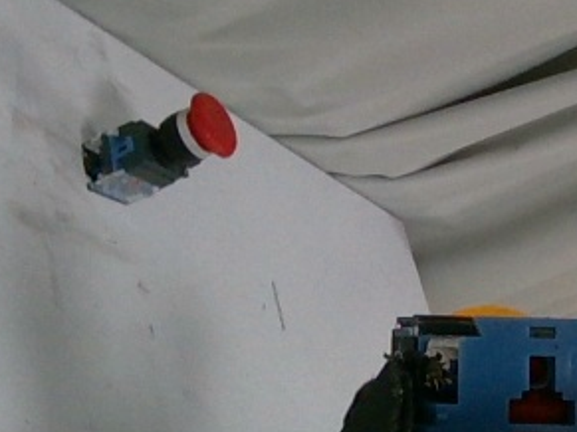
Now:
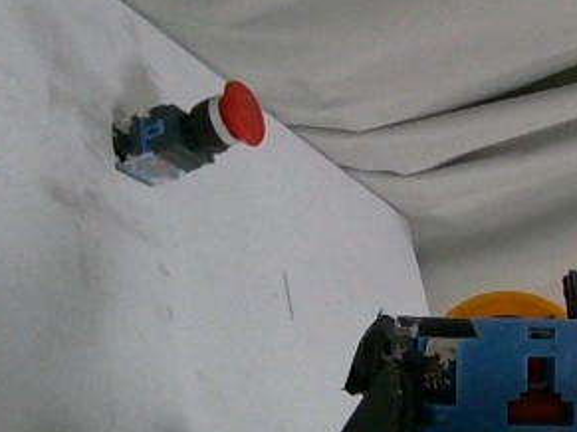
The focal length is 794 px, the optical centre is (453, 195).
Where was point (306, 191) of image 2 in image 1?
[293, 199]
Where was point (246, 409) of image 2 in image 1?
[238, 423]
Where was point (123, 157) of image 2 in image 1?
[95, 177]
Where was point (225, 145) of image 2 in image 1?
[196, 158]
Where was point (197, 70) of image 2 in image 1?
[170, 84]
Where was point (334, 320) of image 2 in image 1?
[328, 327]
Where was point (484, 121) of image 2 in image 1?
[470, 118]
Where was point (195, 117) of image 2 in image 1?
[164, 132]
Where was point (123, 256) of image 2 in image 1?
[99, 277]
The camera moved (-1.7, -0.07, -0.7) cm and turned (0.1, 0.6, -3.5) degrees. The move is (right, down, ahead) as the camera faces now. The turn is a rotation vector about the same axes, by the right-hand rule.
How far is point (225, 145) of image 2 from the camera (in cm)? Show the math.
In image 1: (196, 158)
Lens distortion: small
Without the rotation = (196, 158) rotated by (-0.1, -0.6, 3.5) degrees = (190, 143)
Parallax in x = 190 − 225 = -35 px
Pixels from centre = 190 − 453 = -263 px
Depth = (focal length × move right − pixels from centre × move ahead) ÷ parallax = (794 × (-1.7) − (-263) × (-0.7)) ÷ (-35) = (-1349.8 − 184.1) ÷ (-35) = -1533.9 ÷ (-35) = 43.8 cm
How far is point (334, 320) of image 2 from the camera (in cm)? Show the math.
In image 1: (328, 327)
Lens distortion: small
Without the rotation = (328, 327) rotated by (-0.1, -0.6, 3.5) degrees = (312, 321)
Parallax in x = 312 − 334 = -22 px
Pixels from centre = 312 − 453 = -141 px
Depth = (focal length × move right − pixels from centre × move ahead) ÷ parallax = (794 × (-1.7) − (-141) × (-0.7)) ÷ (-22) = (-1349.8 − 98.7) ÷ (-22) = -1448.5 ÷ (-22) = 65.8 cm
